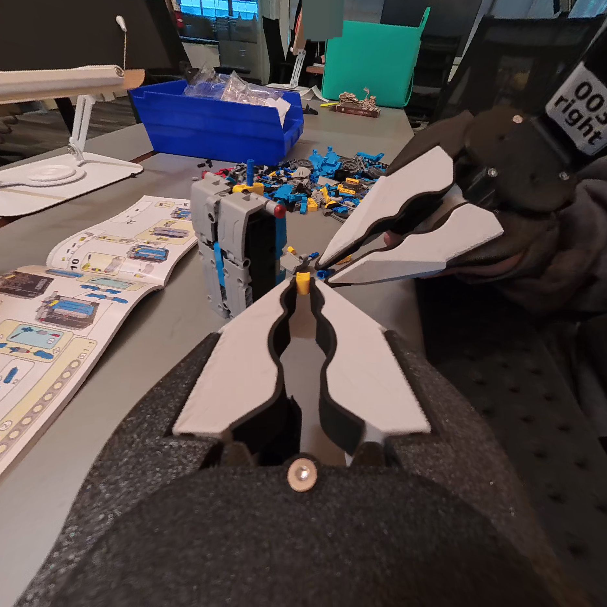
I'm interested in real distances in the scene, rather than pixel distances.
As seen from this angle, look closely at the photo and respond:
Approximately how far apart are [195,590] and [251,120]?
1.893 ft

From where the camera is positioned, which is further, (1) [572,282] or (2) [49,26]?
(2) [49,26]

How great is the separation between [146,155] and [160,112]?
88mm

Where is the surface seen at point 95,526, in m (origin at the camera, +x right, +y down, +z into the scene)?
(-0.038, 0.041, 0.048)

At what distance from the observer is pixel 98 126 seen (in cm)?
287.2

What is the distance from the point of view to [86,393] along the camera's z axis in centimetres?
18.5

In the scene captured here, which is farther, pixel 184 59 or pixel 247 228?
pixel 184 59

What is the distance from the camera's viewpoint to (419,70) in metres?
2.604

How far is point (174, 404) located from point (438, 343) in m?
0.211

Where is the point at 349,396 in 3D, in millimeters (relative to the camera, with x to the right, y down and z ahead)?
(13, 25, 72)

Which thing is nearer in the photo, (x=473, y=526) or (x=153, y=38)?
(x=473, y=526)

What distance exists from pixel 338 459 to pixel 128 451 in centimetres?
14.0

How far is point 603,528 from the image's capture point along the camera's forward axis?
0.431ft

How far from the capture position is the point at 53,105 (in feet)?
10.552

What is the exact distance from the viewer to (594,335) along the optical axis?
0.772 feet

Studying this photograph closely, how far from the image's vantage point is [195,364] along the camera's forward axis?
0.266 ft

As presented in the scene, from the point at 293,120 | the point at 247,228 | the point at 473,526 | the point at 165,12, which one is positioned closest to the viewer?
the point at 473,526

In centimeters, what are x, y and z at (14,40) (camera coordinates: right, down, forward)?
(-31.8, -28.9, 29.3)

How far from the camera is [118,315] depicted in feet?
0.718

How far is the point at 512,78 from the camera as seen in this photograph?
102.9cm

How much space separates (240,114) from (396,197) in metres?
0.458

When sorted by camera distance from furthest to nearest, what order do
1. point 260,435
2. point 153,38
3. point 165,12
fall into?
point 165,12, point 153,38, point 260,435

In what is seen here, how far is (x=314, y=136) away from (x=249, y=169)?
2.267 ft
